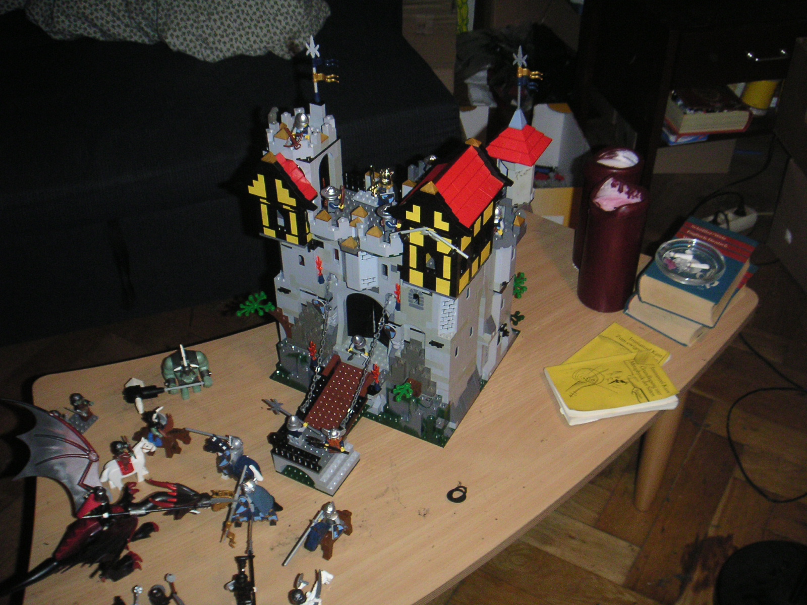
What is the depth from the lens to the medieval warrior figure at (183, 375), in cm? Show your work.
Edge pixels: (182, 346), (182, 398)
True size parallel to the image plane ≈ 6.8 cm
Size in the image = 398 − 346 = 52 px
Focal length ≈ 890 px
Distance = focal length × true size / size in the image = 890 × 6.8 / 52 = 116.4 cm
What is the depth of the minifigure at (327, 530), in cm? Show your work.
Edge pixels: (349, 511), (322, 556)
True size parallel to the image plane ≈ 5.7 cm
Size in the image = √((349 − 322)² + (556 − 511)²) = 52 px
Distance = focal length × true size / size in the image = 890 × 5.7 / 52 = 97.6 cm
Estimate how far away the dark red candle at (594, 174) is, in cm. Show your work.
Edge pixels: (641, 161), (573, 258)
True size parallel to the image plane ≈ 17.7 cm
Size in the image = √((641 − 573)² + (258 − 161)²) = 118 px
Distance = focal length × true size / size in the image = 890 × 17.7 / 118 = 133.5 cm
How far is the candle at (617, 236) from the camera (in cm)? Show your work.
Edge pixels: (621, 180), (600, 312)
True size parallel to the image plane ≈ 18.7 cm
Size in the image = √((621 − 600)² + (312 − 180)²) = 134 px
Distance = focal length × true size / size in the image = 890 × 18.7 / 134 = 124.2 cm
